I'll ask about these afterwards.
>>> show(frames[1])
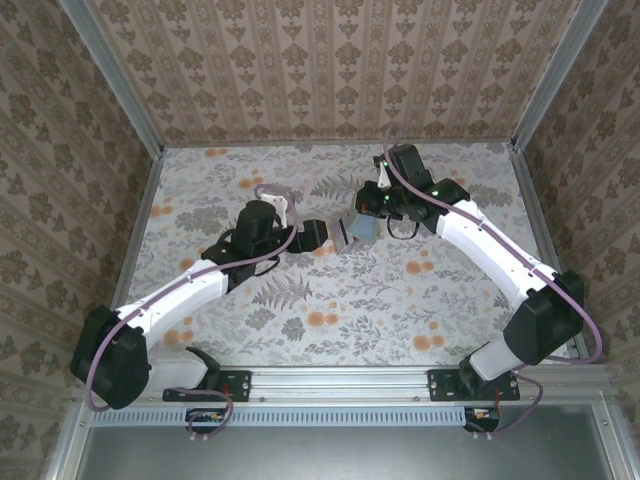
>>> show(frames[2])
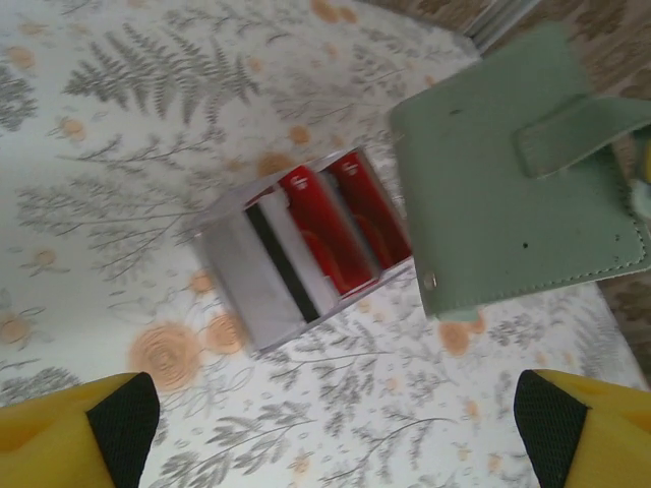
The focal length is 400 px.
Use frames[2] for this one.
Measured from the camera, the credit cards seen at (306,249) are twenty-six centimetres away.
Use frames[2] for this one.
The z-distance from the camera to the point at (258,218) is twenty-six centimetres.
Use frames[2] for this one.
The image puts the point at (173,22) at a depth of thirty-four centimetres.
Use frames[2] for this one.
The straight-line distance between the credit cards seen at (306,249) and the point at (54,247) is fifteen centimetres.
